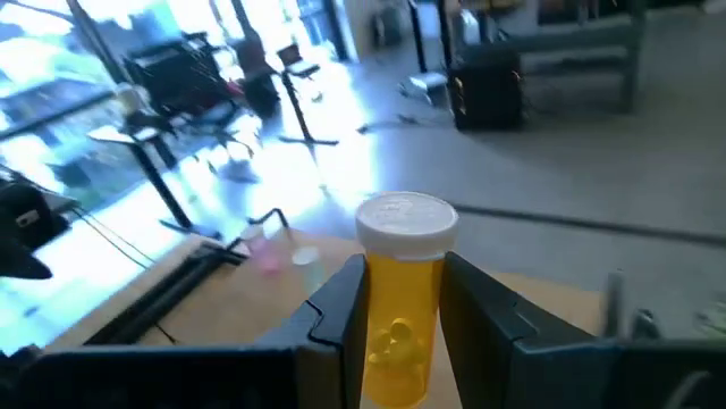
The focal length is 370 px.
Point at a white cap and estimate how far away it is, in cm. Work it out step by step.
Location: (406, 220)
Edge pixels: (356, 226), (455, 226)
Span in pixels = 455 − 356 = 99 px
Real span ≈ 2.5 cm
Depth = focal length × real span ÷ span in pixels = 370 × 2.5 ÷ 99 = 9.3 cm
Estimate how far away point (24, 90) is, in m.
2.830
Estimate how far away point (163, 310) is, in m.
0.663
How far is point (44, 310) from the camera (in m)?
2.220
